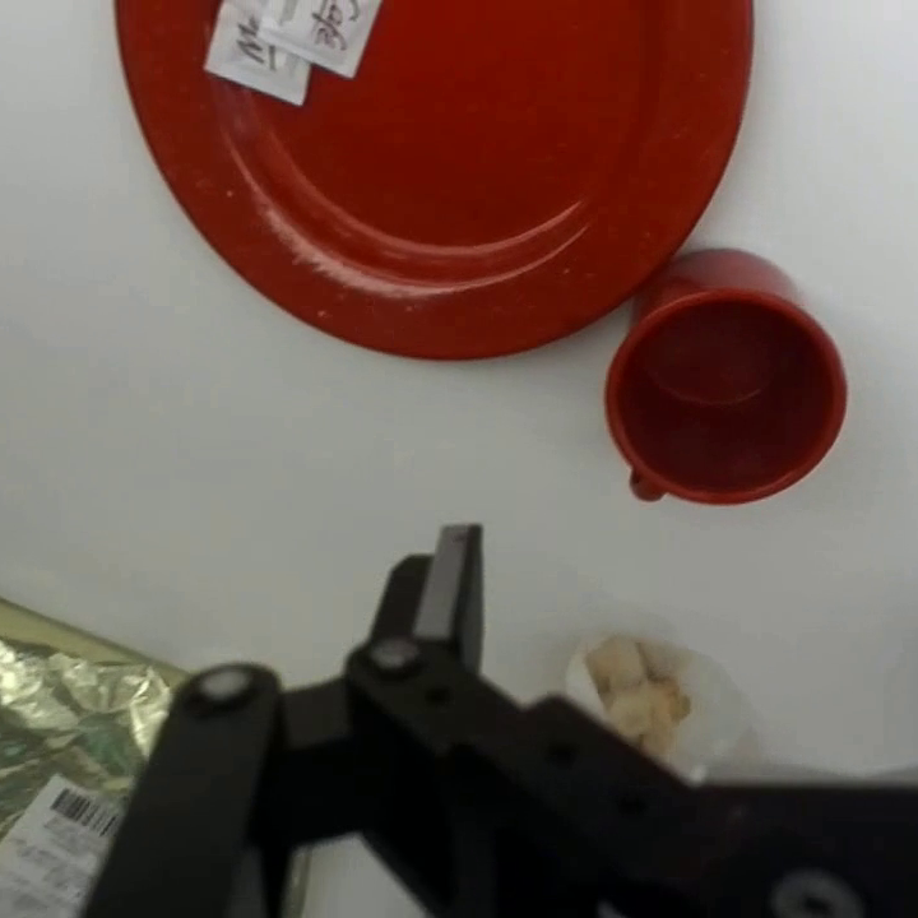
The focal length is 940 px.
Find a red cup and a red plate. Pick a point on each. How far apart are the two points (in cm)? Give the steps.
Red cup: pixel (724, 397), depth ≈ 44.7 cm
Red plate: pixel (446, 208), depth ≈ 42.3 cm
Gap in the image plane ≈ 15.4 cm
Depth gap = 44.7 - 42.3 = 2.4 cm
Straight-line distance = √(gap in the image plane² + depth gap²) = √(15.4² + 2.4²) = 15.6 cm
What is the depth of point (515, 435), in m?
0.474
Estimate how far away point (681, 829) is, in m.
0.081
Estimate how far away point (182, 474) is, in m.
0.511
